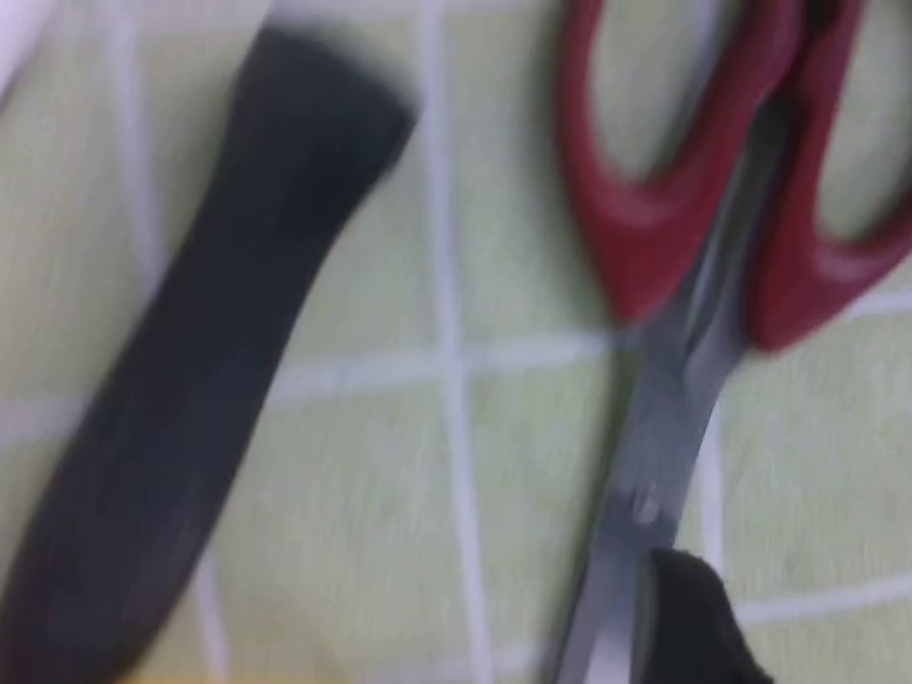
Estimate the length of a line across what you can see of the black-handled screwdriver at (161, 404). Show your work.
Real span ~ 2.1 cm
Endpoints: (107, 377), (247, 446)
Span in the image = sqrt((247 - 107)**2 + (446 - 377)**2) = 156 px
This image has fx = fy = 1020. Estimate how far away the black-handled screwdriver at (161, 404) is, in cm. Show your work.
Depth = focal length * real span / span in the image = 1020 * 2.1 / 156 = 13.7 cm
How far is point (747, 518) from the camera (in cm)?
16.8
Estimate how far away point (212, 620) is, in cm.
15.5
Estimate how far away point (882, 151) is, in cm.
15.9
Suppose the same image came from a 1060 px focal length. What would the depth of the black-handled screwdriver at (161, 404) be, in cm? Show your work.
Depth = focal length * real span / span in the image = 1060 * 2.1 / 156 = 14.3 cm
